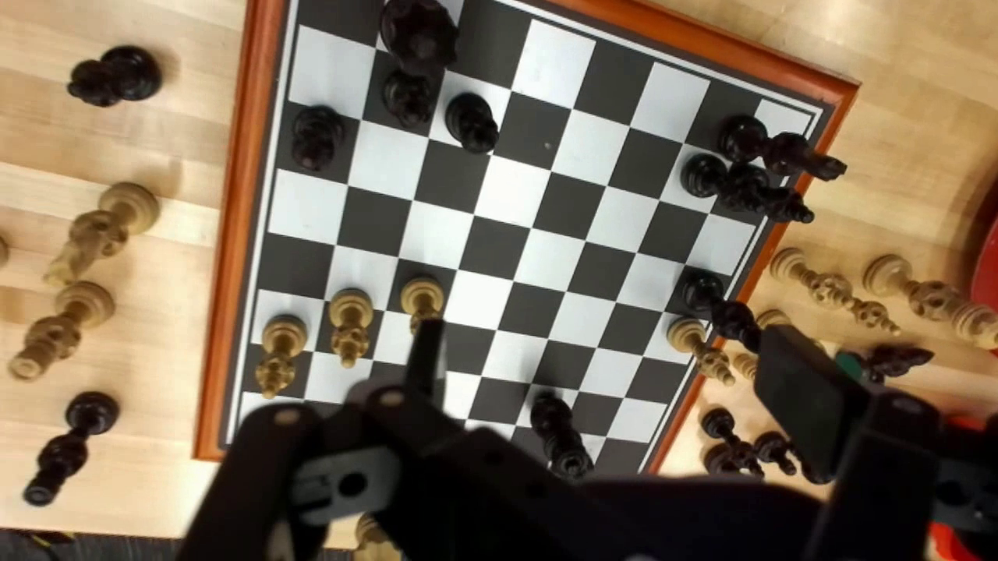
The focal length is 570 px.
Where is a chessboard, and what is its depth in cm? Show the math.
Pixel: (514, 192)
Endpoints: (222, 222), (774, 243)
Apparent span = sqrt((774 - 222)^2 + (243 - 222)^2) = 552 px
True span: about 36.9 cm
Depth = focal length * true span / apparent span = 570 * 36.9 / 552 = 38.1 cm
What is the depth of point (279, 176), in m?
0.33
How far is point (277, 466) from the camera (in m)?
0.09
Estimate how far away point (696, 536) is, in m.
0.08
